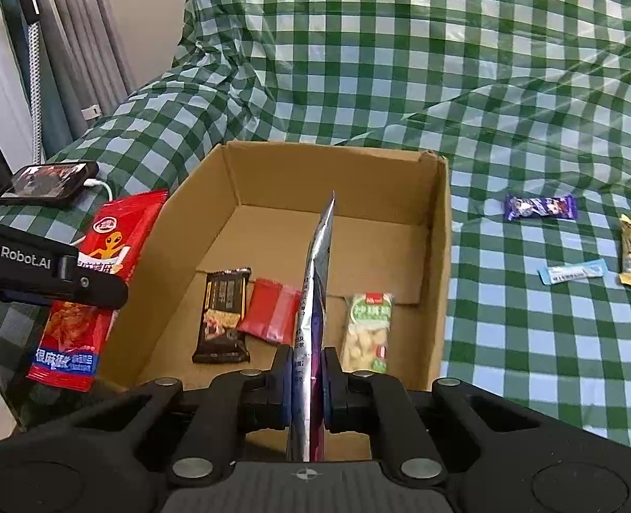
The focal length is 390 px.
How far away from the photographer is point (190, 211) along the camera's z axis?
41.9cm

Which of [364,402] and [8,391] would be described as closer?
[364,402]

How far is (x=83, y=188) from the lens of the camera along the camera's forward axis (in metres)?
0.37

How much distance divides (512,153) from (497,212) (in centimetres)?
12.1

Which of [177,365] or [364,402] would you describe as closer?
[364,402]

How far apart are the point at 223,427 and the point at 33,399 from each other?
1.248 ft

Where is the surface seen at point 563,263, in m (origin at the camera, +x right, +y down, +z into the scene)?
(0.316, 0.008, 0.421)

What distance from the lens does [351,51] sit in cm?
59.8

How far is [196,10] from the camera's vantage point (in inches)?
24.34

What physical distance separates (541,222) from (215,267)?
0.43 metres

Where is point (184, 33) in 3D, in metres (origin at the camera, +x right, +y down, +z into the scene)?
(-0.288, -0.495, 0.725)

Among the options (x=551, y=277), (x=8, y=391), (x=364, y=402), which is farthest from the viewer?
(x=551, y=277)

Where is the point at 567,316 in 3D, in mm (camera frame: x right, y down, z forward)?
(285, 66, 368)

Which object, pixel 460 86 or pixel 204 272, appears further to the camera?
pixel 460 86

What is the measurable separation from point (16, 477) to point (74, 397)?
37.2 cm

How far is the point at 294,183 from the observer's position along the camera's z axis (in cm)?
47.7

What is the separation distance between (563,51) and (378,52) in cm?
31.8

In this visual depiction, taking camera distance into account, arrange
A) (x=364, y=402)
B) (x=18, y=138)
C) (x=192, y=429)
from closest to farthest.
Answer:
1. (x=192, y=429)
2. (x=364, y=402)
3. (x=18, y=138)

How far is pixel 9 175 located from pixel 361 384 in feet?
4.02

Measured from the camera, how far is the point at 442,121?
55.3cm

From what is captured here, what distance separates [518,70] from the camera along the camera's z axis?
513 millimetres

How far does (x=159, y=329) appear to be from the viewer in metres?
0.38

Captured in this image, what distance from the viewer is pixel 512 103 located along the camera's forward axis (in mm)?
517
